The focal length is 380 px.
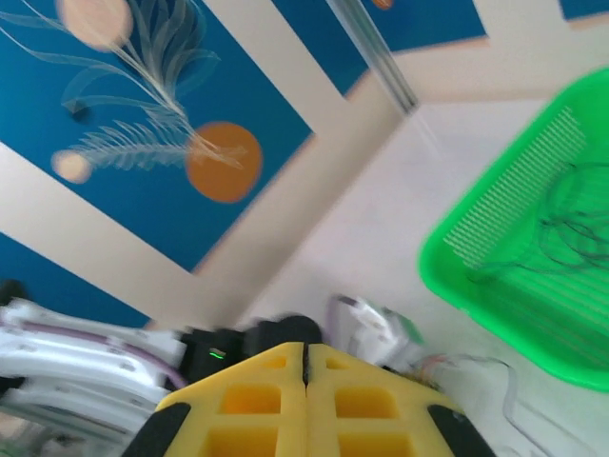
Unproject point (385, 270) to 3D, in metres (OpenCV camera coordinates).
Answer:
(0.140, 0.071, 0.629)

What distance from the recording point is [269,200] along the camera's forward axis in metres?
0.835

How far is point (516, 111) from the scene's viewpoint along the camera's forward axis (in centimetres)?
66.0

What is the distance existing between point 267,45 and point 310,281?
0.478 m

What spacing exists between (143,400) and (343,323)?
314 mm

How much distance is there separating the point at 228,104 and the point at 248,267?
0.354 m

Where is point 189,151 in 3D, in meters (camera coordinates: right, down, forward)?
(-0.219, -0.149, 0.726)

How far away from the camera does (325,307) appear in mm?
666

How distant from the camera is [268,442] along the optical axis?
5.9cm

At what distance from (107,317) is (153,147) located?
0.348m

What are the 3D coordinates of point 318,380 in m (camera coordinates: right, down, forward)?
(0.003, 0.029, 0.072)

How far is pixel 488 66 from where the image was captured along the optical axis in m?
0.677

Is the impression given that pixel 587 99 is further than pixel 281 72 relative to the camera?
No

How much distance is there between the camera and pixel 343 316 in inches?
24.63

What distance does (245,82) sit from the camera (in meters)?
0.743

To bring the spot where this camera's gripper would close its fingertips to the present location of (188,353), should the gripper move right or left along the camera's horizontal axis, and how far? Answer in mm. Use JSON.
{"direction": "left", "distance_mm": 115}

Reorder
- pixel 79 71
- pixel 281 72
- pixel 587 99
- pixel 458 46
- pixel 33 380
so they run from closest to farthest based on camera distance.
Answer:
pixel 33 380 → pixel 587 99 → pixel 79 71 → pixel 458 46 → pixel 281 72

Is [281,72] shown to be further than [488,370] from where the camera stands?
Yes

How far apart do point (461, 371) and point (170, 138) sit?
2.015ft

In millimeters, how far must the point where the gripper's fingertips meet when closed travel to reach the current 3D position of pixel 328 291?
600

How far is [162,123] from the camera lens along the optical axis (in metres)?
0.689

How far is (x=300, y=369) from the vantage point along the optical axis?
0.249 feet

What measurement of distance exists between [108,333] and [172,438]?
0.366 metres

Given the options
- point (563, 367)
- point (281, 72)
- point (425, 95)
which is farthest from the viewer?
point (425, 95)

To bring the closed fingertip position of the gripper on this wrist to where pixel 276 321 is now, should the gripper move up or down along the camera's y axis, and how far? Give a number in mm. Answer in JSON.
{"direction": "down", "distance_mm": 49}

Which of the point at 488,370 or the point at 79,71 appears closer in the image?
the point at 488,370

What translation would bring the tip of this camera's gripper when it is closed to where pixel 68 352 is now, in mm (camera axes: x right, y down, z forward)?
(-224, 84, 258)
